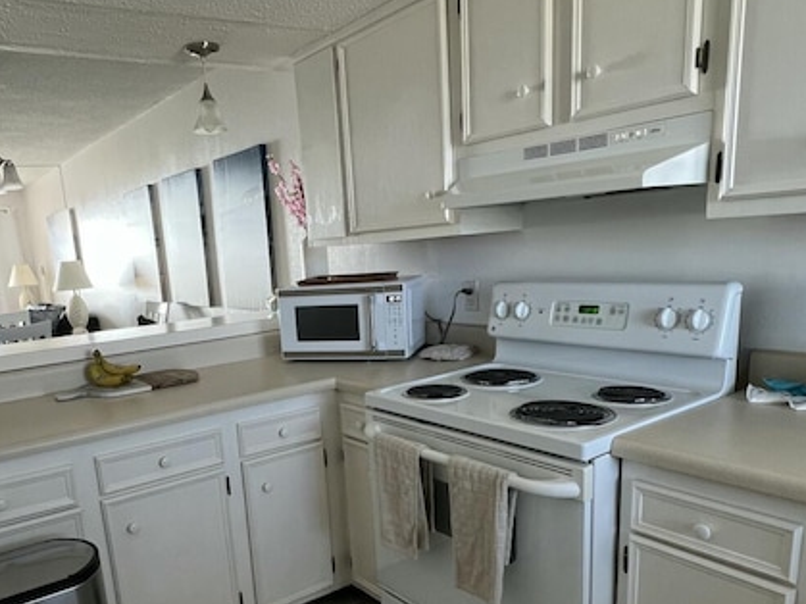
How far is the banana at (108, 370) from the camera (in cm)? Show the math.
Edge pixels: (85, 363), (137, 380)
True size ≈ 19.0 cm
Size in the image = sqrt((137 - 85)^2 + (380 - 363)^2) = 55 px
Focal length ≈ 680 px
Depth = focal length * true size / size in the image = 680 * 19.0 / 55 = 234.9 cm
